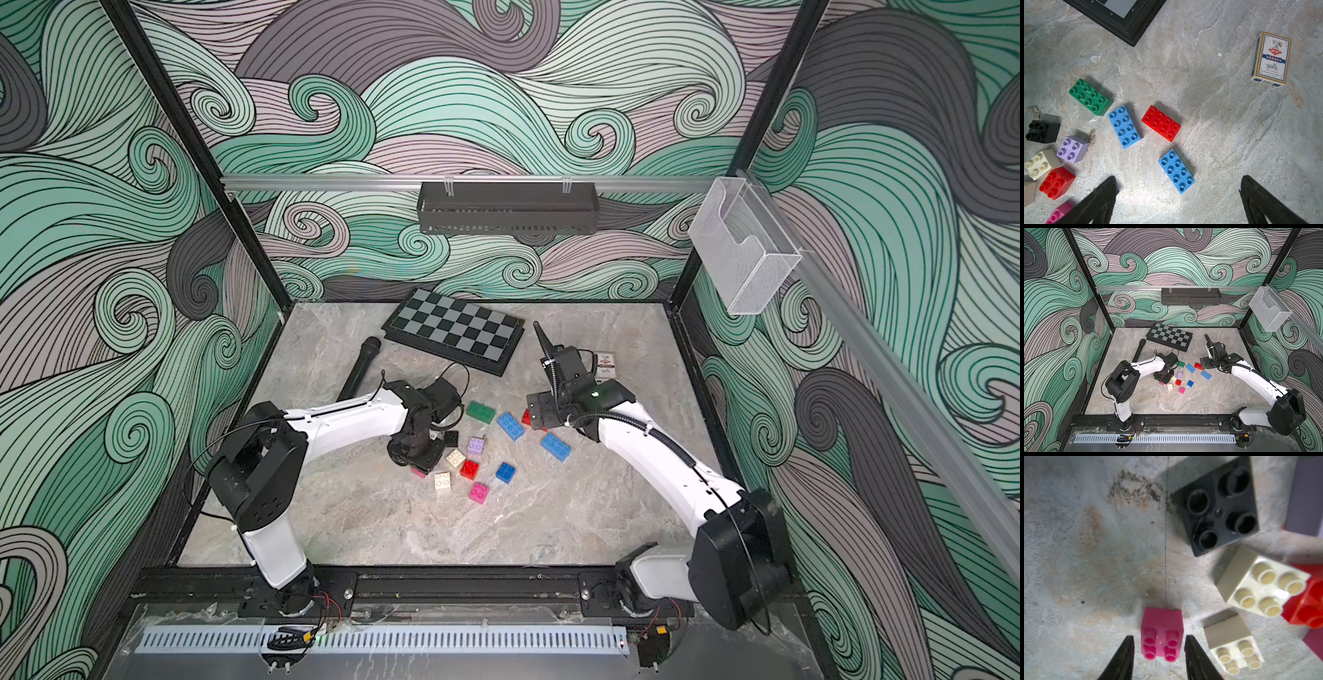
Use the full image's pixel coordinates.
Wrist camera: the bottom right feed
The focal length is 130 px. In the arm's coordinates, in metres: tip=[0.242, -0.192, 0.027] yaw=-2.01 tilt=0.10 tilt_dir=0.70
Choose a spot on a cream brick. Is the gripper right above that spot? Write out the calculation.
Cream brick: at (1231, 642)
Spot straight below the gripper: (1159, 641)
Error right in the image ≈ 0.054 m
Error up in the image ≈ 0.001 m
Image right, in the arm's axes = (cos(yaw), sin(yaw)) = (cos(-2.01), sin(-2.01)) = (-0.425, -0.905)
Image up, in the arm's axes = (-sin(yaw), cos(yaw)) = (0.905, -0.425)
Move = error right × image right + error up × image up = 0.054 × (-0.425, -0.905) + 0.001 × (0.905, -0.425) = (-0.022, -0.049) m
Target = tip + move = (0.242, -0.192) + (-0.022, -0.049) = (0.220, -0.241) m
Distance to move = √((-0.022)² + (-0.049)²) = 0.054 m
Lined up (within 0.02 m)? 0.054 ≥ 0.02, so no
